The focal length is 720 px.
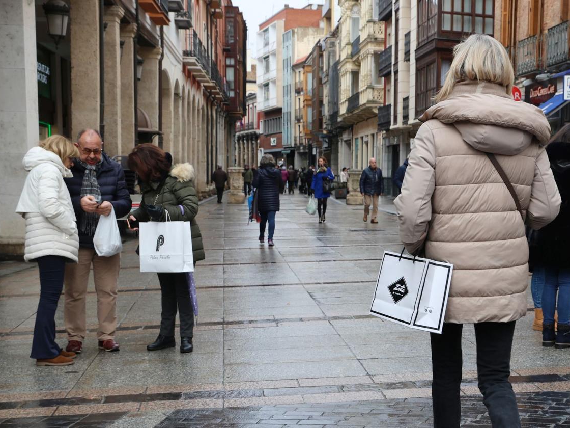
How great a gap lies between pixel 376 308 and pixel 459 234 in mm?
585

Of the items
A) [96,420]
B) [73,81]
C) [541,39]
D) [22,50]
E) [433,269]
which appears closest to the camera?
[433,269]

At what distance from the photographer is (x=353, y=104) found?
159ft

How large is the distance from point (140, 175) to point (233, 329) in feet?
5.81

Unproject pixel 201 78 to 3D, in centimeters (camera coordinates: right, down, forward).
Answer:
(-443, -714, 3780)

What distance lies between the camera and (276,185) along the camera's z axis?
14.0 metres

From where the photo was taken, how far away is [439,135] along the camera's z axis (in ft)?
10.5

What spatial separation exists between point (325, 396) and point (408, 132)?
34391mm

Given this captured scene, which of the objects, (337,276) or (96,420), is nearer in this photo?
(96,420)

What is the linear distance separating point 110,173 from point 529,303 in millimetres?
4580

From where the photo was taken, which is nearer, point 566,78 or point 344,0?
point 566,78

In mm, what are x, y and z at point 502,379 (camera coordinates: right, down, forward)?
(965, 733, 3186)

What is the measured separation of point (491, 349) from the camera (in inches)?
127

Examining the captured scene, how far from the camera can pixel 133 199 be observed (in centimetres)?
1583

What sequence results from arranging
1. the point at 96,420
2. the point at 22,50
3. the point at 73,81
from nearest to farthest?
the point at 96,420, the point at 22,50, the point at 73,81

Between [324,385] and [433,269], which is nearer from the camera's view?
[433,269]

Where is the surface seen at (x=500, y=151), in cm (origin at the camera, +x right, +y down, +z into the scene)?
(95, -27, 317)

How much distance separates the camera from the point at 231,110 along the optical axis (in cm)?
6174

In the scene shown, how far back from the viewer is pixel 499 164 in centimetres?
320

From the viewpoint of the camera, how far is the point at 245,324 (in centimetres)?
689

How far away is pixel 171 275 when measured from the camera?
607cm

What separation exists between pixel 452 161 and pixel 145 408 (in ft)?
8.43

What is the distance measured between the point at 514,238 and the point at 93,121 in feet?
44.3
